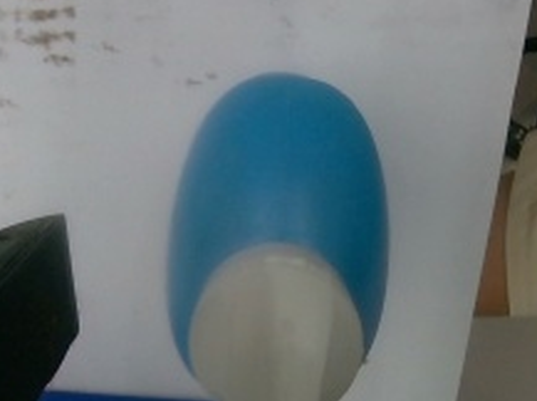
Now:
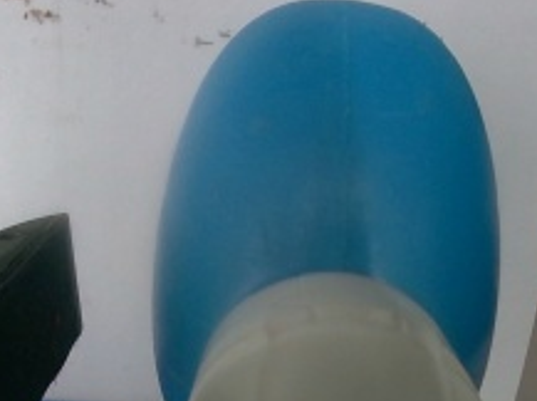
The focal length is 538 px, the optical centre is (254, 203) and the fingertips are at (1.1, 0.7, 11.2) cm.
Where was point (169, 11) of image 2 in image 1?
[165, 56]
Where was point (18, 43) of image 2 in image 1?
[39, 82]
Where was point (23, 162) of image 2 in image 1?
[40, 181]
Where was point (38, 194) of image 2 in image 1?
[52, 208]
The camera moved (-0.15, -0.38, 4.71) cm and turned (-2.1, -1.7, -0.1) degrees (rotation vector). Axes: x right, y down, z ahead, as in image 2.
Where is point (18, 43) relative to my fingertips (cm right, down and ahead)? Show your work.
In image 1: (39, 82)
Lens distortion: small
With the camera's turn undone = (39, 82) rotated by (2.1, 1.7, 0.1) degrees = (56, 62)
Shift in x = 56 - 18 = 38 px
Pixels from centre = 56 - 254 = -198 px
Depth = (focal length * move right - pixels from centre * move ahead) / shift = (538 * (-0.15) - (-198) * 4.71) / 38 = (-80.7 - (-932.58)) / 38 = 851.88 / 38 = 22.4 cm
Right of the camera = (x - centre x) * depth / focal length = (18 - 254) * 22.4 / 538 = -9.8 cm
Down from the camera = (y - centre y) * depth / focal length = (43 - 203) * 22.4 / 538 = -6.7 cm
From the fingertips = (right, down, depth) - fingertips = (-9.8, -6.7, 22.4) - (1.1, 0.7, 11.2) = (-10.9, -7.4, 11.2) cm
Between the fingers? no
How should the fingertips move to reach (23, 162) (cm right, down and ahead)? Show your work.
In image 1: (40, 181)
Lens distortion: small
With the camera's turn undone = (40, 181) rotated by (2.1, 1.7, 0.1) degrees = (58, 161)
Shift in x = 58 - 23 = 35 px
Pixels from centre = 58 - 254 = -196 px
Depth = (focal length * move right - pixels from centre * move ahead) / shift = (538 * (-0.15) - (-196) * 4.71) / 35 = (-80.7 - (-923.16)) / 35 = 842.46 / 35 = 24.1 cm
Right of the camera = (x - centre x) * depth / focal length = (23 - 254) * 24.1 / 538 = -10.3 cm
Down from the camera = (y - centre y) * depth / focal length = (162 - 203) * 24.1 / 538 = -1.8 cm
From the fingertips = (right, down, depth) - fingertips = (-10.3, -1.8, 24.1) - (1.1, 0.7, 11.2) = (-11.4, -2.5, 12.9) cm
Between the fingers? no
